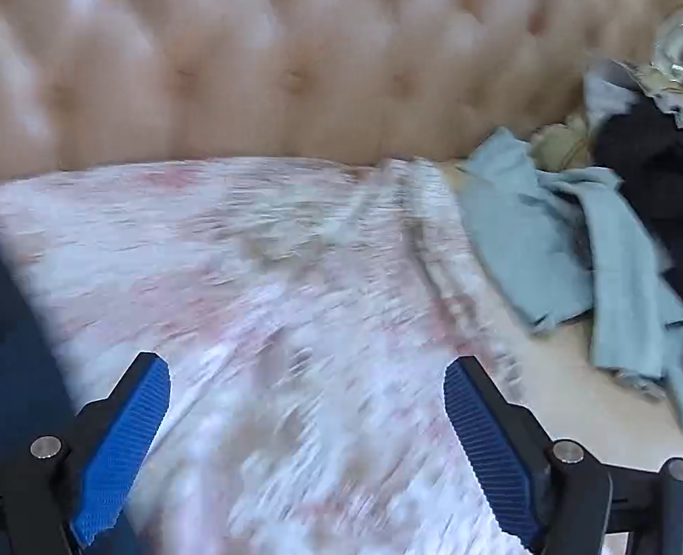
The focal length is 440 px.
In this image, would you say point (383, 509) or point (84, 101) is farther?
point (84, 101)

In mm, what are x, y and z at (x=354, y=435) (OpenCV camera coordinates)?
(9, 98, 257)

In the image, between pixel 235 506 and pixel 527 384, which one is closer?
pixel 235 506

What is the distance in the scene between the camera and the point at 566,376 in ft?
1.112

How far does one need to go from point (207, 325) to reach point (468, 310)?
212 millimetres

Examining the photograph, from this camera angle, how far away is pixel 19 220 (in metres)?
0.311

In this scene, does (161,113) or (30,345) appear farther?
(161,113)

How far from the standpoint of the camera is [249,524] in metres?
0.201

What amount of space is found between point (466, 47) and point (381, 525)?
524 millimetres

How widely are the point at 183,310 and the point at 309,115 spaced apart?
0.285 m

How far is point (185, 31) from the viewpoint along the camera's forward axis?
347mm

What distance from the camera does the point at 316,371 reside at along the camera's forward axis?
11.28 inches

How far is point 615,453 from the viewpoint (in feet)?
0.969

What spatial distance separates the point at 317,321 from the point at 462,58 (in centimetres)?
39.9

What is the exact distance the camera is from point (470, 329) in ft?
1.148

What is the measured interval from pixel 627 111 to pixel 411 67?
1.020ft

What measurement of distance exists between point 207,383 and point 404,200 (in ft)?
0.945

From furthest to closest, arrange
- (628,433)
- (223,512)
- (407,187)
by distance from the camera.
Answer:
(407,187) > (628,433) > (223,512)

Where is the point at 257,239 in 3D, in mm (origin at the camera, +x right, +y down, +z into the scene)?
(-70, -31, 358)

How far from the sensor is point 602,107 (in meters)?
0.511

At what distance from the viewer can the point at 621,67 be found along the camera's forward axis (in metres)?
0.523

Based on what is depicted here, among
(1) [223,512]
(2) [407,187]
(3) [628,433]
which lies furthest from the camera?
(2) [407,187]

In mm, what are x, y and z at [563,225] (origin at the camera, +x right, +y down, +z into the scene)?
(240, -51, 426)
